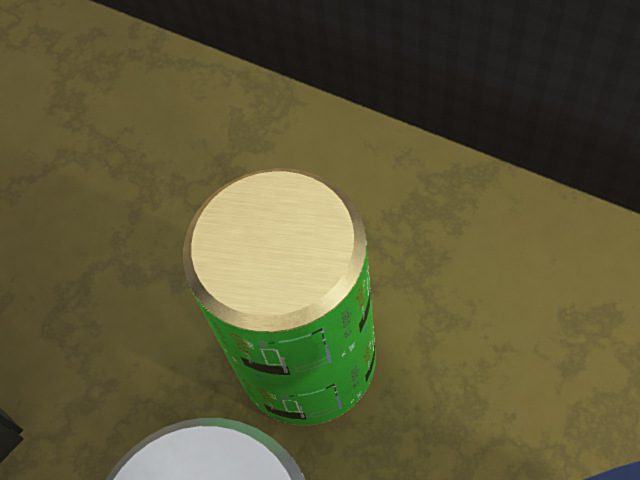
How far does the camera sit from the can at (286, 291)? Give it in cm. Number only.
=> 27.8
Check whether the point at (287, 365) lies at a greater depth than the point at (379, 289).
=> No.
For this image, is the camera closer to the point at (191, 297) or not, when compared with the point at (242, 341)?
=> No.
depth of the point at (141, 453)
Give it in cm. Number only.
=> 26.8
